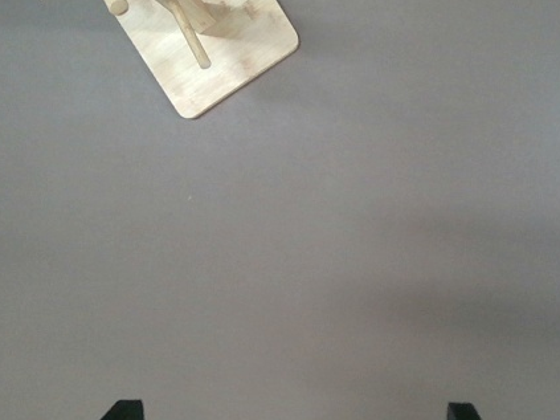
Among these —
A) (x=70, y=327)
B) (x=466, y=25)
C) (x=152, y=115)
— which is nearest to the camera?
(x=466, y=25)

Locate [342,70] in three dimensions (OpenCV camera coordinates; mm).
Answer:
(71, -156, 583)

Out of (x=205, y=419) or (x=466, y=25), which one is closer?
(x=466, y=25)

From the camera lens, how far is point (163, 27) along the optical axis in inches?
23.49

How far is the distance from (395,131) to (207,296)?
0.298 meters

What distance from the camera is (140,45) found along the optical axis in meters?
0.602

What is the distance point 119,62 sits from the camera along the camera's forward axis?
61.7cm

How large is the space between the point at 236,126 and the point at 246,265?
0.164 m

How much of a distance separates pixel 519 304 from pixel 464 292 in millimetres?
68

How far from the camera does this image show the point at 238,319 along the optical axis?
0.632 m

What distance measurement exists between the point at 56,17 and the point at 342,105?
343mm

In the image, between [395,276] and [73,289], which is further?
[73,289]

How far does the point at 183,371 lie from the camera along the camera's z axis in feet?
2.130

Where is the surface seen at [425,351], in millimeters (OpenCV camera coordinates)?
(177, 173, 604)

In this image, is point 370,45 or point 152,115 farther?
point 152,115

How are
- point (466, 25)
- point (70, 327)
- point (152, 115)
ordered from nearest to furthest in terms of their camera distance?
point (466, 25)
point (152, 115)
point (70, 327)

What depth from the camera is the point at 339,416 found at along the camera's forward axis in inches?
24.73

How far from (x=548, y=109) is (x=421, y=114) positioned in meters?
0.142

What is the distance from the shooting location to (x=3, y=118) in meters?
0.644

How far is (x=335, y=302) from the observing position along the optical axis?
2.011 ft

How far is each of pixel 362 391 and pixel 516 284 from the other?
22.9cm

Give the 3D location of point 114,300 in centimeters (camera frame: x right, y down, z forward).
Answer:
(-20.4, 11.2, 65.0)

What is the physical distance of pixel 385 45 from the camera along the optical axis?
0.573m
